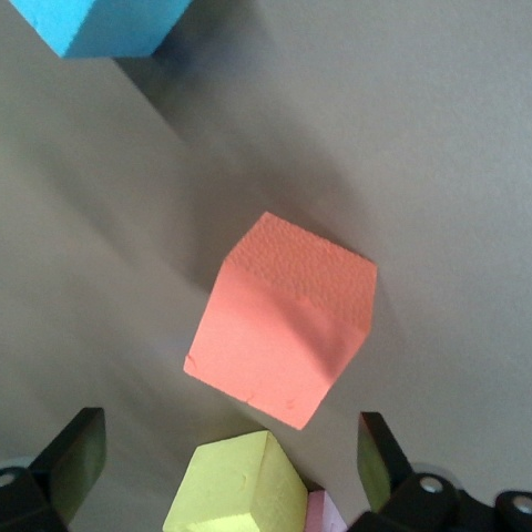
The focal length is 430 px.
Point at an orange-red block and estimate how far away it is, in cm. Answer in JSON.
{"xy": [284, 321], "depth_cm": 16.3}
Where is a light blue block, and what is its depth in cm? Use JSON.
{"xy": [101, 22], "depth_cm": 14.2}
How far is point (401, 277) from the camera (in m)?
0.20
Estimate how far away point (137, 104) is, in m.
0.20
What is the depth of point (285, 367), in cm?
17.3
